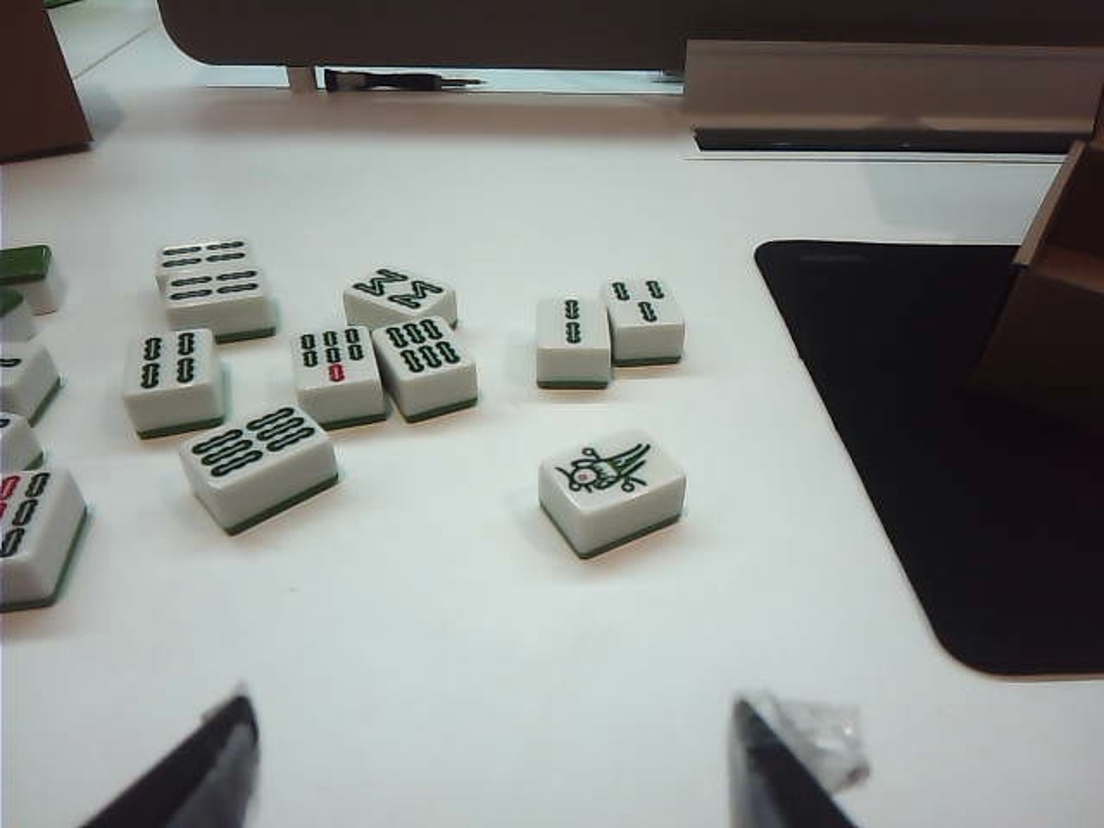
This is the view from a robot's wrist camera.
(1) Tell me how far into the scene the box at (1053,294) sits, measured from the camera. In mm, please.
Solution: It's roughly 310mm from the lens.
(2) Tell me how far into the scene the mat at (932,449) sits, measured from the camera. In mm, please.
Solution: It's roughly 319mm from the lens.
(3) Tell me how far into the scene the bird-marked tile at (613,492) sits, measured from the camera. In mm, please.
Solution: It's roughly 266mm from the lens.
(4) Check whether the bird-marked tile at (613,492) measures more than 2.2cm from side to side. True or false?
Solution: true
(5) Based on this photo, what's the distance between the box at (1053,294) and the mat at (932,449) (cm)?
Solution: Roughly 7.6cm in a straight line.
